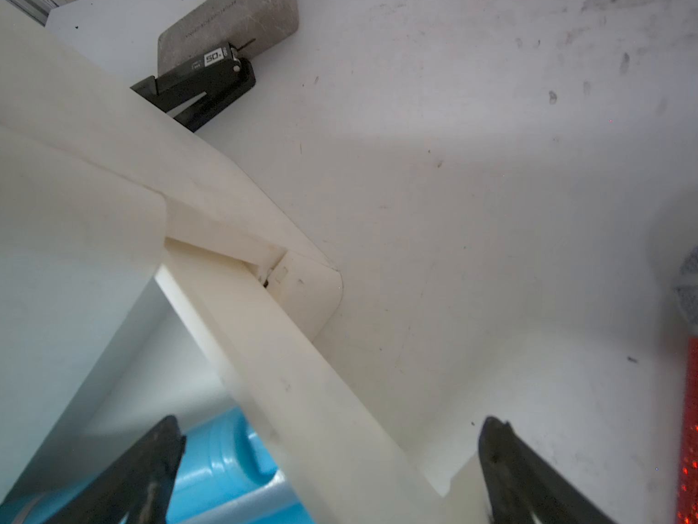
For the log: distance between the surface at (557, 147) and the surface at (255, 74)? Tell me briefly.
Estimated: 276 millimeters.

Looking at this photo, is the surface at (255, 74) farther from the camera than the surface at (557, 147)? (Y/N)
Y

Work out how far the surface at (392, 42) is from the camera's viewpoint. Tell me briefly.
Its depth is about 261 millimeters.

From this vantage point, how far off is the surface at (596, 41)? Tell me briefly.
210 millimeters, roughly.

